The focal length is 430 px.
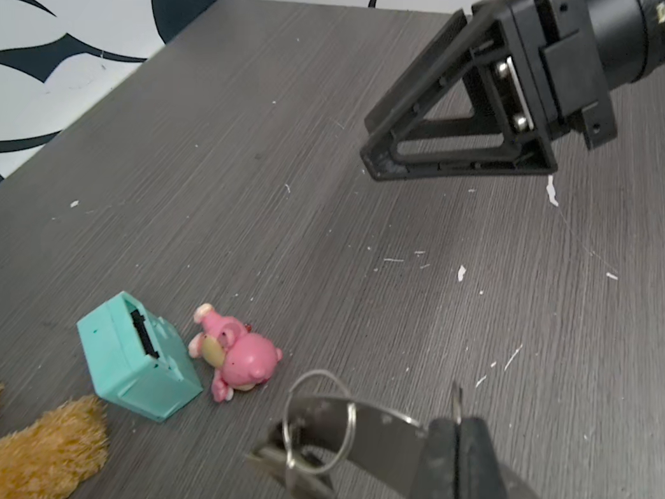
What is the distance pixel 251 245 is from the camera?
405mm

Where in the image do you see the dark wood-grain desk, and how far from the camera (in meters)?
(588, 313), 0.275 meters

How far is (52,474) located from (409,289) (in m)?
0.23

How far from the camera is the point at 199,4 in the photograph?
74.2cm

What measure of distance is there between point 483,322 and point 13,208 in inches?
18.79

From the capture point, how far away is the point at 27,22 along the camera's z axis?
578 millimetres

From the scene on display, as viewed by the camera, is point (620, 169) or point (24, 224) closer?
point (620, 169)

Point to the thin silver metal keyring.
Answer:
(319,419)

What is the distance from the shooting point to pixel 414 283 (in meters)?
0.33

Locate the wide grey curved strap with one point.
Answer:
[389,443]

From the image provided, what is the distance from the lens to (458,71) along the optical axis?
0.16 metres

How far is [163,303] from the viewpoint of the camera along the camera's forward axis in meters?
0.40

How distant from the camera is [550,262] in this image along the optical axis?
0.30 m

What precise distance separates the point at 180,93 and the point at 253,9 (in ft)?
0.65

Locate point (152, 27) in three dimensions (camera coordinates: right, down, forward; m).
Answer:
(-0.249, -0.306, 0.691)

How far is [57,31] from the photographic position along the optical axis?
603mm

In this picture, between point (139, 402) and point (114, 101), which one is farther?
point (114, 101)

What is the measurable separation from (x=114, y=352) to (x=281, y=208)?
0.17 meters

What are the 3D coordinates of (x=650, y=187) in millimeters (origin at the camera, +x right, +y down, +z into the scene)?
(273, -48, 309)

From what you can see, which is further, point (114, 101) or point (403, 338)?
point (114, 101)
